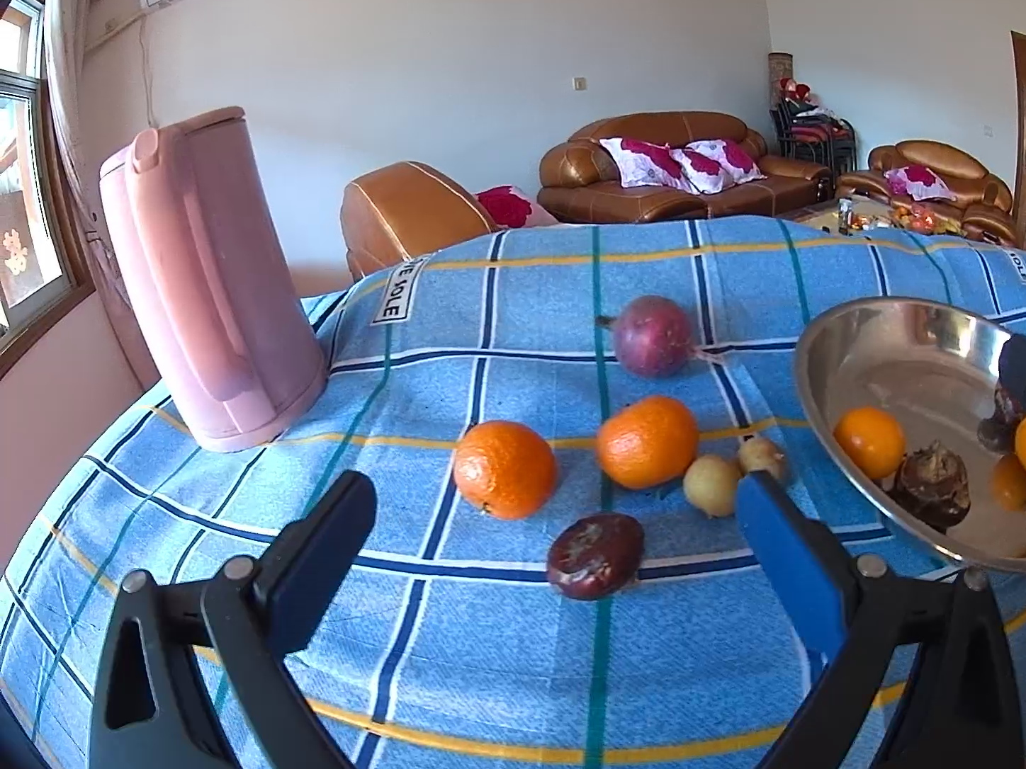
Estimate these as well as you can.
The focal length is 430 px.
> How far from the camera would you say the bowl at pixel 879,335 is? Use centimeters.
Its depth is about 24.4 cm.
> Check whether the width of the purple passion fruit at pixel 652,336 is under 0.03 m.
No.
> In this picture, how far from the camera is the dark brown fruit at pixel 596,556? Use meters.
The depth is 0.143 m.
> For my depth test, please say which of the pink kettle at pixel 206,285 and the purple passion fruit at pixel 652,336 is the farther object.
The purple passion fruit is more distant.
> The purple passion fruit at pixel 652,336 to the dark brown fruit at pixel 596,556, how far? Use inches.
Approximately 5.5 in.
